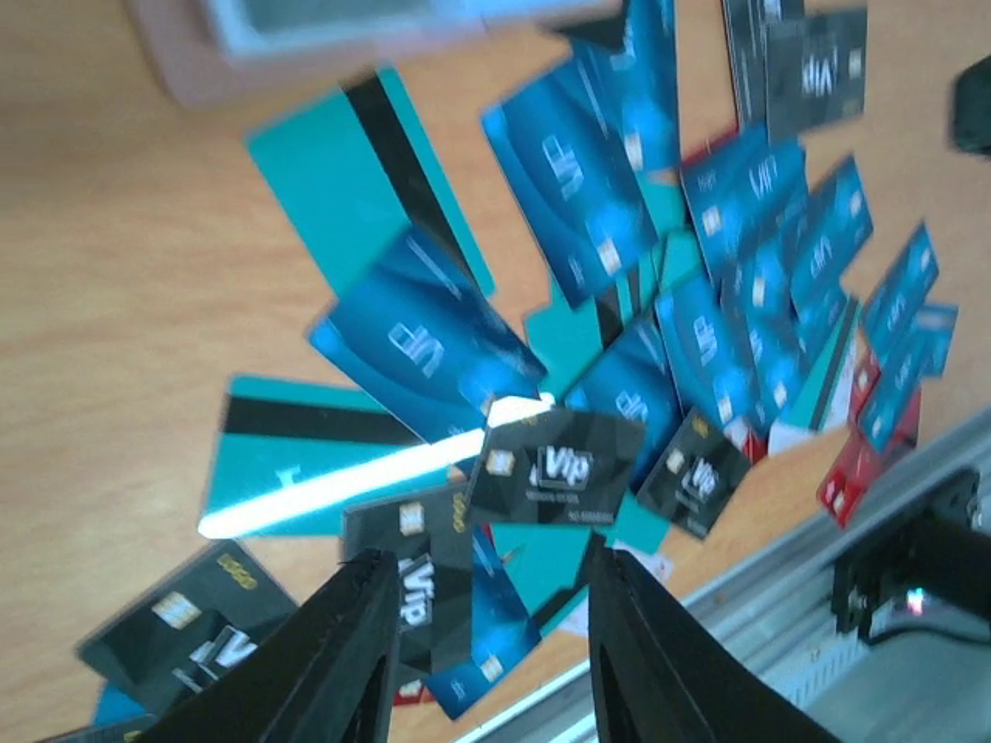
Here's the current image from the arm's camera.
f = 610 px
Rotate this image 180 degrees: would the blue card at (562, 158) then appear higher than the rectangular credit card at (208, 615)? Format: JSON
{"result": "no"}
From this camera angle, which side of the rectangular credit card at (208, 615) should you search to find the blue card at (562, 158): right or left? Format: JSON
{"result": "right"}
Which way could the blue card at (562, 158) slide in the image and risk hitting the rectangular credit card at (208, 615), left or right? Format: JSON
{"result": "left"}
